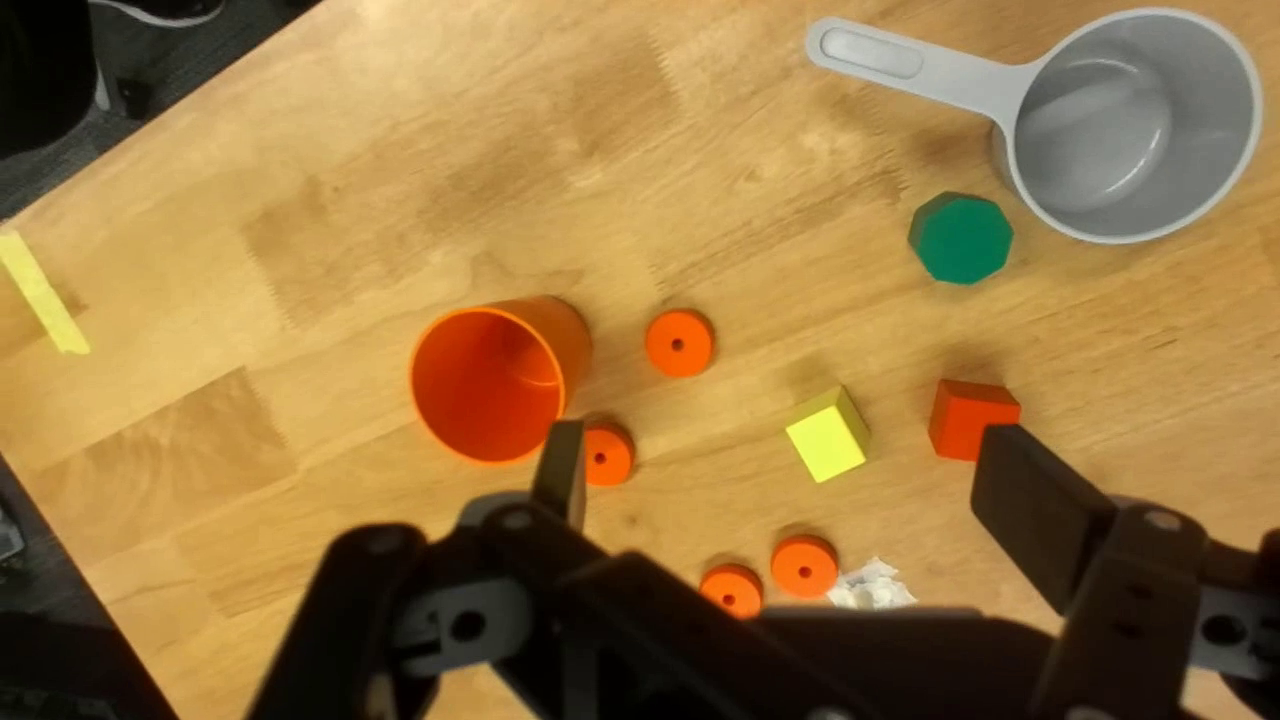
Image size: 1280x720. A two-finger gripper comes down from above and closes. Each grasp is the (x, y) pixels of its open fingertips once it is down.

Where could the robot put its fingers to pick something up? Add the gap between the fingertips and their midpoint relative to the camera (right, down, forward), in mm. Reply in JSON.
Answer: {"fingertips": [[522, 268], [583, 399]], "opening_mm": 70, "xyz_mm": [-44, -14, 357]}

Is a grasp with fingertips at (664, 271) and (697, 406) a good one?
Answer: Yes

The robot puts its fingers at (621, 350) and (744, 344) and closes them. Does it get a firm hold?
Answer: No

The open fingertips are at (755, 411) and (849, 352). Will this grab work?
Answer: No

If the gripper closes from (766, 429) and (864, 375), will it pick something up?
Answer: Yes

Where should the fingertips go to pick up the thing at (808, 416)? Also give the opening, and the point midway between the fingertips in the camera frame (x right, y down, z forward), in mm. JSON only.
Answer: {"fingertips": [[783, 447], [876, 403]], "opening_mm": 54, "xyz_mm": [98, 33, 389]}

